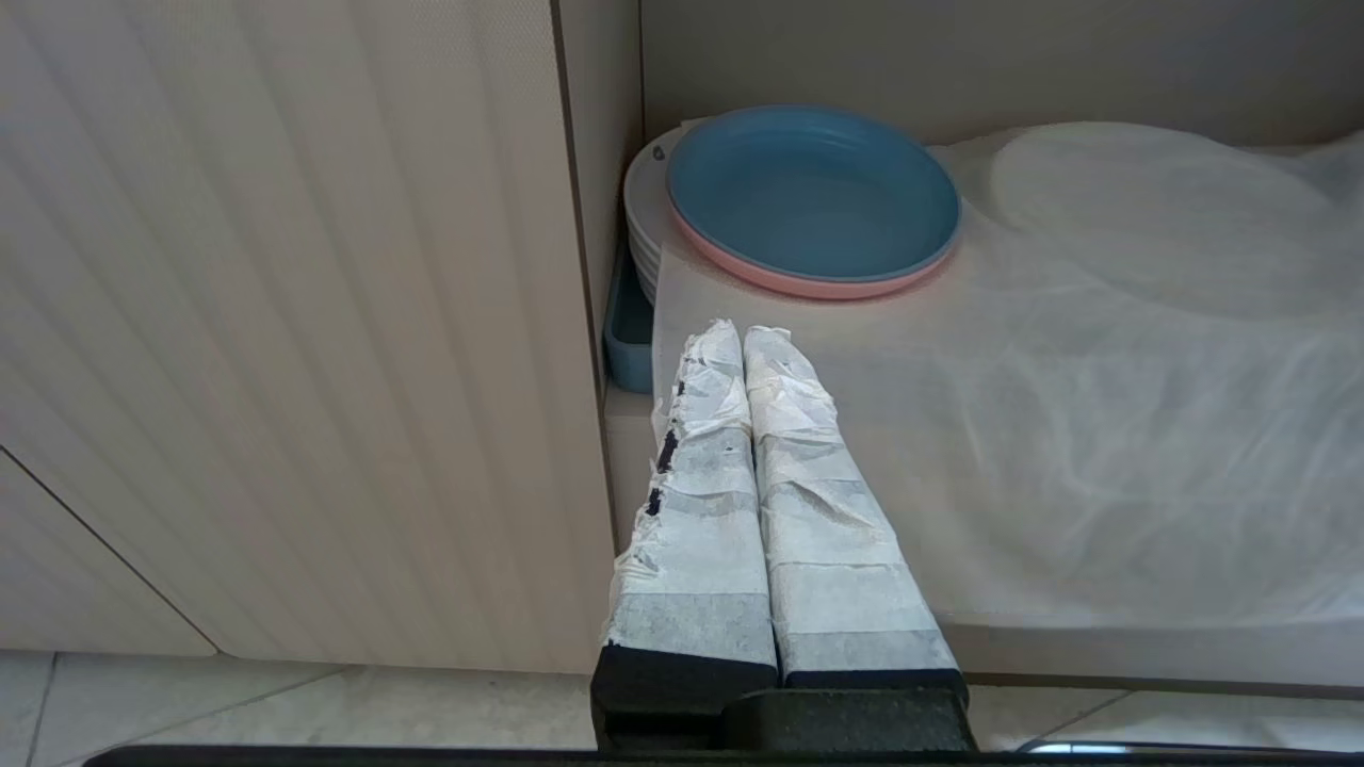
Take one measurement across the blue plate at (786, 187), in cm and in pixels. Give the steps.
Actual span ~ 18.8 cm
Edge pixels: (669, 164), (958, 222)
Span in pixels = sqrt((958 - 669)**2 + (222 - 164)**2) = 295 px
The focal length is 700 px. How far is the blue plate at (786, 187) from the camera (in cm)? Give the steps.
Depth = focal length * actual span / span in pixels = 700 * 18.8 / 295 = 44.6 cm
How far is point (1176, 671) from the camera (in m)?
0.658
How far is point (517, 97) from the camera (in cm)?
26.6
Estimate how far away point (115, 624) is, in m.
0.611
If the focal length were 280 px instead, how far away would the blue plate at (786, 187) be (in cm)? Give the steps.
Depth = focal length * actual span / span in pixels = 280 * 18.8 / 295 = 17.8 cm
